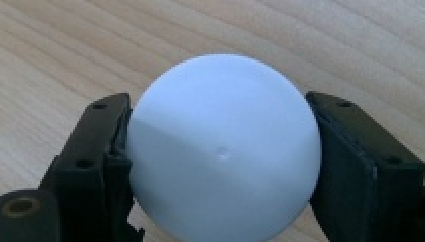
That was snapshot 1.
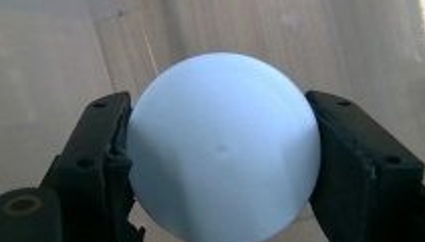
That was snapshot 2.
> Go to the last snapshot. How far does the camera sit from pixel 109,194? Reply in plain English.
Its depth is about 76 mm.
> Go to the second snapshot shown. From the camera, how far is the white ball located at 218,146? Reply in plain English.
88 mm, roughly.
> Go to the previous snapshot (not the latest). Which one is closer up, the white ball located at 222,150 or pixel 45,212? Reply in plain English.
Going with pixel 45,212.
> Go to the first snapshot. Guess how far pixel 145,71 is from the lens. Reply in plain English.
I'd estimate 156 mm.
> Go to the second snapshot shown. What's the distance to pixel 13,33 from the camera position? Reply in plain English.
About 157 mm from the camera.
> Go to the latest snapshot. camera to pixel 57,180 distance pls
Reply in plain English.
Approximately 72 mm.
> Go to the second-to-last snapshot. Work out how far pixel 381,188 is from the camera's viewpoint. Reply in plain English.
Depth: 73 mm.
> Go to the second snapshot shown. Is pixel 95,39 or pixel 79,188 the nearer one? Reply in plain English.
That would be pixel 79,188.
